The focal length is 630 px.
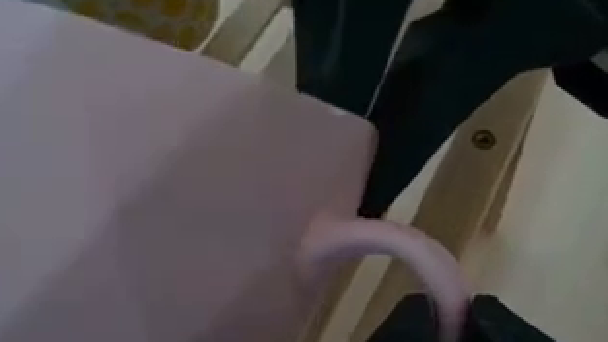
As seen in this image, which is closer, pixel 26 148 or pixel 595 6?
pixel 26 148

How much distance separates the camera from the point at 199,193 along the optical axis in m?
0.097

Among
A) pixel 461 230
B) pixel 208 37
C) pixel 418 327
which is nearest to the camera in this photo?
pixel 418 327

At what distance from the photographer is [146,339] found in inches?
3.88

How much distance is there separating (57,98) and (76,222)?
17 millimetres

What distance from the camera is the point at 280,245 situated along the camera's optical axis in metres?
0.103

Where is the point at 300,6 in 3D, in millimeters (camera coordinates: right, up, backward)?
(0, 38, -150)

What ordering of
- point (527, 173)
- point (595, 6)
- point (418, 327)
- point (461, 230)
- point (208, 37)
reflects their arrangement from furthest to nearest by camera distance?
point (527, 173) → point (208, 37) → point (461, 230) → point (595, 6) → point (418, 327)

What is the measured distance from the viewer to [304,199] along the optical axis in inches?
4.11

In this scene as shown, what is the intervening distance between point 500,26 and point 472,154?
82mm

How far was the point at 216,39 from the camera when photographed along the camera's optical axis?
0.809 feet

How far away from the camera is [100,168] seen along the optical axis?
9.4 centimetres

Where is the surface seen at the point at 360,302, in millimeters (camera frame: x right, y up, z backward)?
(18, -40, -192)

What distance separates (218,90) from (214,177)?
0.013 meters

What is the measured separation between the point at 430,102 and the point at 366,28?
0.022 meters

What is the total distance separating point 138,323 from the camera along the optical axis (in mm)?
98

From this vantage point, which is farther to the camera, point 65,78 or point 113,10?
point 113,10

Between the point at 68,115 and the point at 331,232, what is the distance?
0.138 ft

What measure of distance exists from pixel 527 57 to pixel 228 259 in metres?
0.087

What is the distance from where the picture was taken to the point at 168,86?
9.5 centimetres

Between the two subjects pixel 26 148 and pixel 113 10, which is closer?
pixel 26 148

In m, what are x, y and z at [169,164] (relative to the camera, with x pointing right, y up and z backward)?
(-0.019, 0.001, -0.095)

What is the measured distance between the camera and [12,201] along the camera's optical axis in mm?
93
